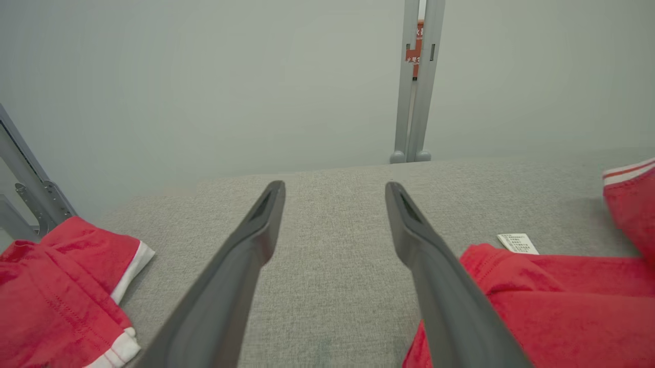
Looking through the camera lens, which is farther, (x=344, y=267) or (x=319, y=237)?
(x=319, y=237)

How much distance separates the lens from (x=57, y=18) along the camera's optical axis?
48.3 cm

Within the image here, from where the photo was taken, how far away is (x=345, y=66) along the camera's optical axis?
21.97 inches

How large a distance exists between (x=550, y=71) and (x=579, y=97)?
121 mm

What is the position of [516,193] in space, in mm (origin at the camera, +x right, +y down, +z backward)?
(215, 20, -277)

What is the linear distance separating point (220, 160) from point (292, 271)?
0.54 m

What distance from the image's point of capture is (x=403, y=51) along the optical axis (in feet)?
1.79

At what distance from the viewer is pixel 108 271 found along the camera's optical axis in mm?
192

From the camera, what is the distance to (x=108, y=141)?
62.7cm

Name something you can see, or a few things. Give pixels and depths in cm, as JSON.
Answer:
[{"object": "grey post", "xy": [417, 102], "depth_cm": 60.3}, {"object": "pale wall", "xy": [205, 76], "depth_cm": 56.0}]

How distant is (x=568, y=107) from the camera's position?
0.61 meters

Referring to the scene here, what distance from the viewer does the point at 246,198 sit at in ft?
1.02

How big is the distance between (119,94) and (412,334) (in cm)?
73.8

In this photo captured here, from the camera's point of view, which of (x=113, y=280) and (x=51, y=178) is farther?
(x=51, y=178)

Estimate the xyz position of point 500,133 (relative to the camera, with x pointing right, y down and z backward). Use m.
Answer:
(0.454, -0.110, -0.641)

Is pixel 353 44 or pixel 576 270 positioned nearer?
pixel 576 270

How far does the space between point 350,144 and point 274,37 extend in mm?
304

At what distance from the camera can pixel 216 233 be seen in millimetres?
257
